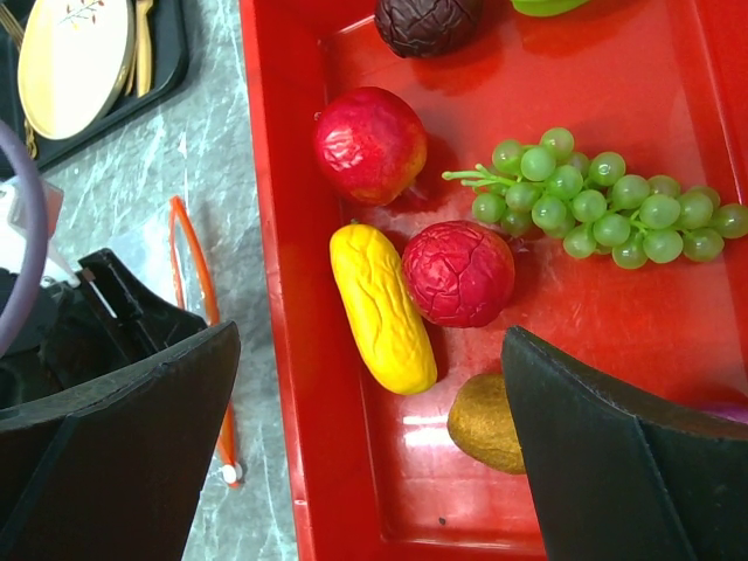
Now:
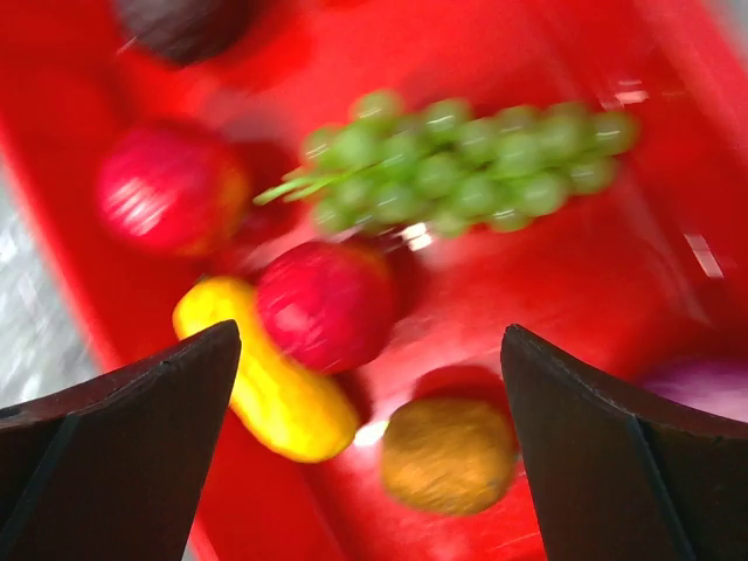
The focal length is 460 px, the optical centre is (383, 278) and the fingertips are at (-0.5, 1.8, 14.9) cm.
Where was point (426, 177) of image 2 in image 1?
[581, 203]
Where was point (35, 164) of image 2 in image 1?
[267, 88]
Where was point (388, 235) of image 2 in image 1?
[522, 239]
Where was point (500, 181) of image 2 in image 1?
[636, 227]
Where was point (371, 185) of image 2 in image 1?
[533, 195]
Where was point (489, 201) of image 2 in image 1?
[624, 238]
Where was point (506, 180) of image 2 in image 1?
[641, 227]
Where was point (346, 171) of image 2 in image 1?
[517, 178]
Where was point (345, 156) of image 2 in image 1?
[528, 166]
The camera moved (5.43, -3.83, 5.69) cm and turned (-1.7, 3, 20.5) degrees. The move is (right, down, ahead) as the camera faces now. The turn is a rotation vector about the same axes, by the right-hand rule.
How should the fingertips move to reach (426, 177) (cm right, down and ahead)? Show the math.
Same point in image 1: (581, 203)
Lens distortion: small
With the camera's turn undone = (581, 203) rotated by (1.7, -3, -20.5) degrees = (514, 131)
Disparity in x = 514 - 426 = 88 px
Pixels from centre = 514 - 383 = 131 px
Depth = (focal length * move right - pixels from centre * move ahead) / disparity = (460 * 5.43 - 131 * 5.69) / 88 = (2497.8 - 745.39) / 88 = 1752.41 / 88 = 19.9 cm
Right of the camera = (x - centre x) * depth / focal length = (426 - 383) * 19.9 / 460 = 1.9 cm
Down from the camera = (y - centre y) * depth / focal length = (177 - 278) * 19.9 / 460 = -4.4 cm
Offset = (right, down, depth) - fingertips = (1.9, -4.4, 19.9) - (-0.5, 1.8, 14.9) = (2.4, -6.2, 5.0) cm
Between the fingers? no
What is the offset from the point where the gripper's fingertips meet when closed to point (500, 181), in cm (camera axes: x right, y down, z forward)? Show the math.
Same point in image 1: (636, 227)
Lens distortion: small
With the camera's turn undone = (636, 227) rotated by (1.7, -3, -20.5) degrees = (572, 135)
Disparity in x = 572 - 500 = 72 px
Pixels from centre = 572 - 383 = 189 px
Depth = (focal length * move right - pixels from centre * move ahead) / disparity = (460 * 5.43 - 189 * 5.69) / 72 = (2497.8 - 1075.41) / 72 = 1422.39 / 72 = 19.8 cm
Right of the camera = (x - centre x) * depth / focal length = (500 - 383) * 19.8 / 460 = 5.0 cm
Down from the camera = (y - centre y) * depth / focal length = (181 - 278) * 19.8 / 460 = -4.2 cm
Offset = (right, down, depth) - fingertips = (5.0, -4.2, 19.8) - (-0.5, 1.8, 14.9) = (5.5, -6.0, 4.9) cm
Between the fingers? no
